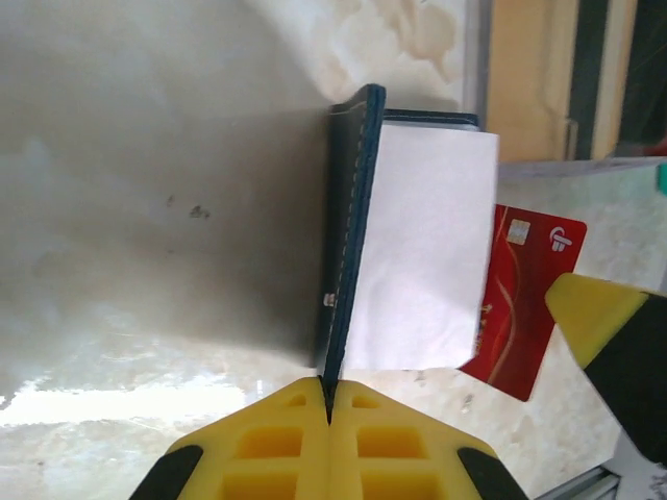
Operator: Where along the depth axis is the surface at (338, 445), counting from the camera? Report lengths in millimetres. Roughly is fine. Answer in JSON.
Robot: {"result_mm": 64}
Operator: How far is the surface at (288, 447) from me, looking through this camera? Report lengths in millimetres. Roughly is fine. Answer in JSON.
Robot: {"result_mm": 71}
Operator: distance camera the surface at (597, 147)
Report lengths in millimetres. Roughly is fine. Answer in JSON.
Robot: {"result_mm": 193}
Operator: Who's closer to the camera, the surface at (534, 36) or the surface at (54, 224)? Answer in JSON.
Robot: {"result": "surface at (54, 224)"}
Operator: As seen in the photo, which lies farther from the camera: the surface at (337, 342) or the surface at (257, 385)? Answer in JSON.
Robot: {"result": "surface at (257, 385)"}
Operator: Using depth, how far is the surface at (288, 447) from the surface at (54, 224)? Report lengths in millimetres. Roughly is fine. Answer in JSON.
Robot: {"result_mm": 81}
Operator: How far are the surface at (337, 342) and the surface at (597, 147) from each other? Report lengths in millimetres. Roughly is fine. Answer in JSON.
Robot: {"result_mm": 176}
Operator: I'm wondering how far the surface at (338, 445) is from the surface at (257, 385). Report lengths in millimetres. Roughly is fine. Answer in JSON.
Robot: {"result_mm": 95}
